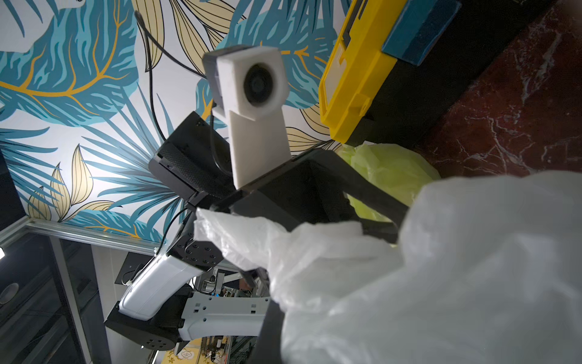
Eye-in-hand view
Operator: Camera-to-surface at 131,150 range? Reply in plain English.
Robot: About 22.1 inches.
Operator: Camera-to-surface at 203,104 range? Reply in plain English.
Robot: About 20.3 inches.
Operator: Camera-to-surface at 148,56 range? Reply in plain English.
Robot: About 18.2 inches.
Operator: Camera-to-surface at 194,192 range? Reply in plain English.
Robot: About 8.2 inches.
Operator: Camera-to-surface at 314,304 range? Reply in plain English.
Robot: About 3.0 inches.
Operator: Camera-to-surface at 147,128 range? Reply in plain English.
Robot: About 21.1 inches.
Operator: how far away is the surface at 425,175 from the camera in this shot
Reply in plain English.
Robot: It's roughly 11.4 inches from the lens.
